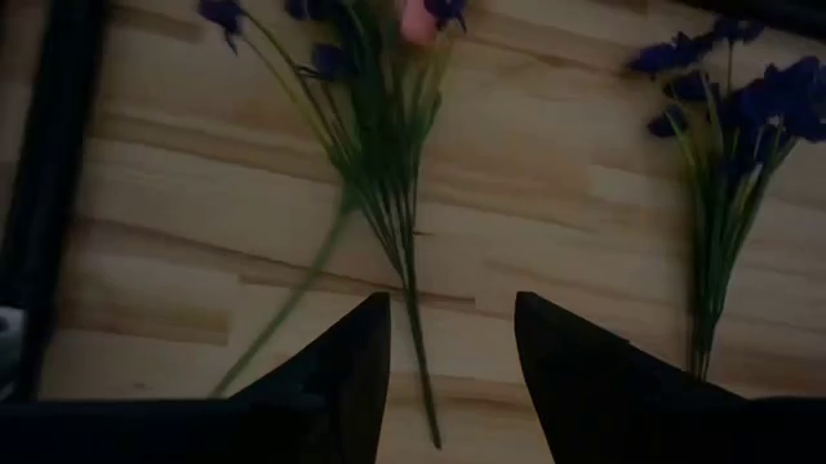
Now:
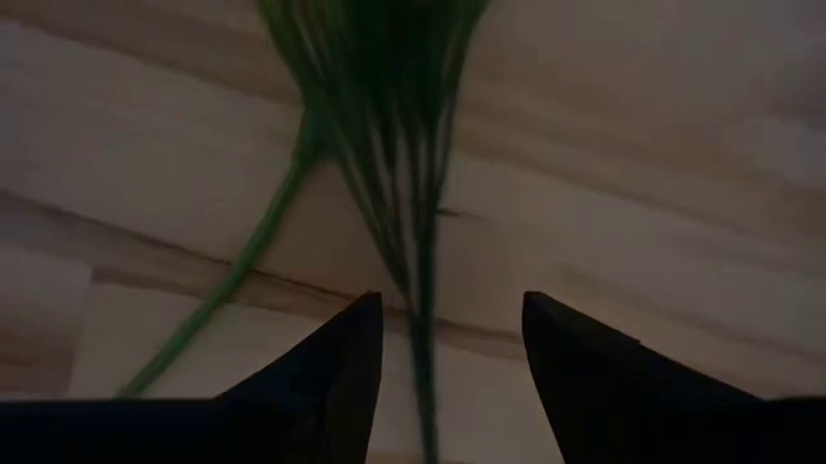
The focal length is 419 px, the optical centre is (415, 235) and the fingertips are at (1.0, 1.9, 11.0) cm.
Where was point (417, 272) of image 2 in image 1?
[406, 266]
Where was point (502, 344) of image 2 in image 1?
[463, 305]
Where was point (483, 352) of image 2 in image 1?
[449, 309]
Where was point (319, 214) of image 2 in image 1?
[353, 239]
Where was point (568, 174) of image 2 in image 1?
[487, 207]
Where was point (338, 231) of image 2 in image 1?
[364, 247]
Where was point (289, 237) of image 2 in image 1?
[338, 253]
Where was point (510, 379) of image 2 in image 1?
[468, 324]
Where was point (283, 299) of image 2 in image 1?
[338, 286]
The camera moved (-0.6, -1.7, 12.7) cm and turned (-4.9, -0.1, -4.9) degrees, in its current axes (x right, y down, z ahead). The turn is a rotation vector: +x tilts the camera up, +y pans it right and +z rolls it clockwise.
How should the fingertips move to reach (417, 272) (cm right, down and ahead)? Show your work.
Match in image 1: (406, 266)
Lens distortion: small
Corrected for the turn = (406, 266) rotated by (4.9, 0.1, 4.9) degrees = (406, 229)
Parallax in y = 229 - 272 = -43 px
Pixels from centre = 229 - 235 = -6 px
Depth = (focal length * move down - pixels from centre * move ahead) / parallax = (419 * (-1.7) - (-6) * 12.7) / (-43) = (-712.3 - (-76.2)) / (-43) = -636.1 / (-43) = 14.8 cm
Right of the camera = (x - centre x) * depth / focal length = (417 - 415) * 14.8 / 419 = 0.1 cm
Down from the camera = (y - centre y) * depth / focal length = (272 - 235) * 14.8 / 419 = 1.3 cm
Offset = (right, down, depth) - fingertips = (0.1, 1.3, 14.8) - (1.0, 1.9, 11.0) = (-0.9, -0.6, 3.8) cm
Is that point where the fingertips would close? no
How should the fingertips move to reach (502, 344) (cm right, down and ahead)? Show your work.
Match in image 1: (463, 305)
Lens distortion: small
Corrected for the turn = (463, 305) rotated by (4.9, 0.1, 4.9) degrees = (459, 272)
Parallax in y = 272 - 344 = -72 px
Pixels from centre = 272 - 235 = 37 px
Depth = (focal length * move down - pixels from centre * move ahead) / parallax = (419 * (-1.7) - 37 * 12.7) / (-72) = (-712.3 - 469.9) / (-72) = -1182.2 / (-72) = 16.4 cm
Right of the camera = (x - centre x) * depth / focal length = (502 - 415) * 16.4 / 419 = 3.4 cm
Down from the camera = (y - centre y) * depth / focal length = (344 - 235) * 16.4 / 419 = 4.3 cm
Offset = (right, down, depth) - fingertips = (3.4, 4.3, 16.4) - (1.0, 1.9, 11.0) = (2.4, 2.4, 5.4) cm
Is that point where the fingertips would close? no
